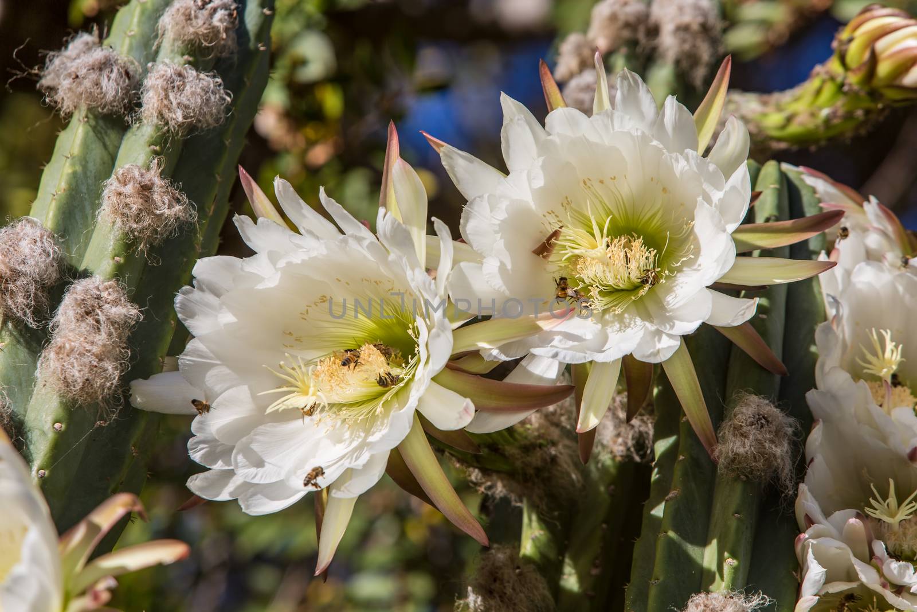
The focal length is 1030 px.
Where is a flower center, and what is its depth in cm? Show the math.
Pixel: (343, 382)
Opposite edges: (264, 392), (415, 366)
Size in pixels = √((415 - 264)² + (392 - 366)²) = 153 px
Actual size ≈ 8.0 cm
Distance = focal length × actual size / size in pixels = 1030 × 8.0 / 153 = 53.9 cm
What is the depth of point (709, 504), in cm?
55.1
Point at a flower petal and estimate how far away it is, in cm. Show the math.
Pixel: (438, 482)
Opposite edges: (407, 435), (484, 545)
Size in pixels = √((484 - 407)² + (545 - 435)²) = 134 px
Actual size ≈ 6.5 cm
Distance = focal length × actual size / size in pixels = 1030 × 6.5 / 134 = 50.0 cm
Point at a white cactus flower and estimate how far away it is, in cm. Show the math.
Pixel: (326, 361)
Opposite edges: (191, 489), (451, 243)
Size in pixels = √((451 - 191)² + (489 - 243)²) = 358 px
Actual size ≈ 18.1 cm
Distance = focal length × actual size / size in pixels = 1030 × 18.1 / 358 = 52.1 cm
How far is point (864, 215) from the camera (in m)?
0.64
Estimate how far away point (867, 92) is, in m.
0.72
